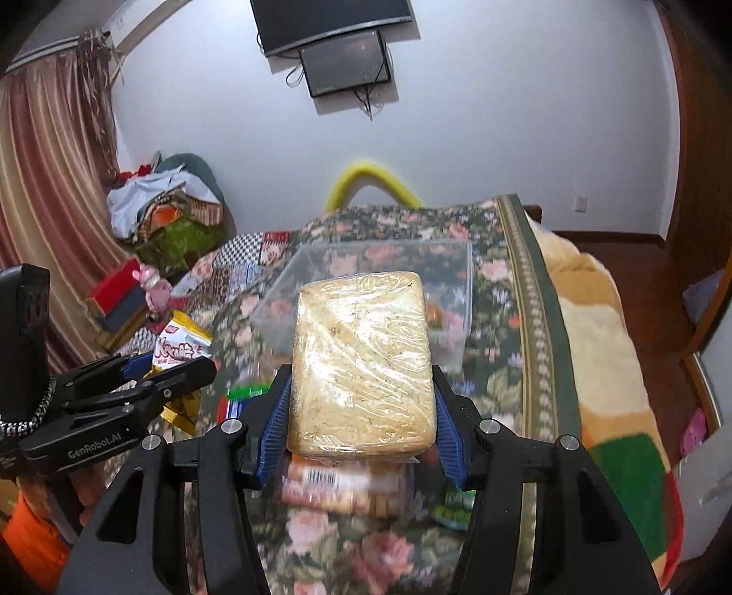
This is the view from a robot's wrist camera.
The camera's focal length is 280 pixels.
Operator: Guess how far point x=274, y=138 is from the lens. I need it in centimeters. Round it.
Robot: about 130 cm
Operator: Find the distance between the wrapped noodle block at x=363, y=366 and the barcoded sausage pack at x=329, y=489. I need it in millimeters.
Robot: about 167 mm
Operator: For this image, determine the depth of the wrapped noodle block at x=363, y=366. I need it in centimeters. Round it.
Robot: about 10 cm
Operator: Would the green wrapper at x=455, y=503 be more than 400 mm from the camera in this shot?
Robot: no
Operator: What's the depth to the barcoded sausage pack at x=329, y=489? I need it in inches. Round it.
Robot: about 8 in
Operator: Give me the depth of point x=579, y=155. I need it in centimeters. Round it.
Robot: about 102 cm
